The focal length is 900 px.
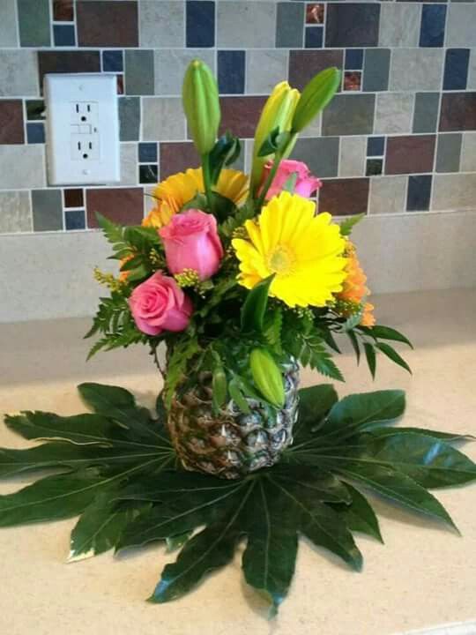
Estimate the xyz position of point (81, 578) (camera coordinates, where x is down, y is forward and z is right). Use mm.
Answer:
(190, 660, -114)

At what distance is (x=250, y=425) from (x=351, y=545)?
129 millimetres

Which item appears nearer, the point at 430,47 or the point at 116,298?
the point at 116,298

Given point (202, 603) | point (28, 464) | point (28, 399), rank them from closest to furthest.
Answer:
point (202, 603) < point (28, 464) < point (28, 399)

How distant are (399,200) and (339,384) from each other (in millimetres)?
372

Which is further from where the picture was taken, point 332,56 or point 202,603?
point 332,56

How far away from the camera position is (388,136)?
1.22 metres

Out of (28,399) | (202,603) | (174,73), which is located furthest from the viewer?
(174,73)

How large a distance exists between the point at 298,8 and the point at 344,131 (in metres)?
0.17

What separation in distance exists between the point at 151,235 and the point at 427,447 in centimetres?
31

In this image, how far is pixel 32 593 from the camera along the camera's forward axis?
0.64m

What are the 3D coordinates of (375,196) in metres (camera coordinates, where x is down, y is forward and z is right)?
(-0.17, 1.24, 0.19)

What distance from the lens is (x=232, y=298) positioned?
2.29 feet

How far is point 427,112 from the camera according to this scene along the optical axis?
1.22 meters

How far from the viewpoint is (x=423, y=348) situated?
43.5 inches

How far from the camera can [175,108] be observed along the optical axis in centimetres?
112

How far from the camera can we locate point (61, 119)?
3.53ft

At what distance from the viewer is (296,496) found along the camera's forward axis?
732 mm

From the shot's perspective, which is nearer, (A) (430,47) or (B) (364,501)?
(B) (364,501)

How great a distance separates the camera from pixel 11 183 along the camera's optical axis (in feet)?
3.61

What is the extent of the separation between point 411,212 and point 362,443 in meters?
0.54

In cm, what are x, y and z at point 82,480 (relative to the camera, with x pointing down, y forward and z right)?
(14, 76, -13)

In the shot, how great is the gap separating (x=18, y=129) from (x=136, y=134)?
0.14 metres
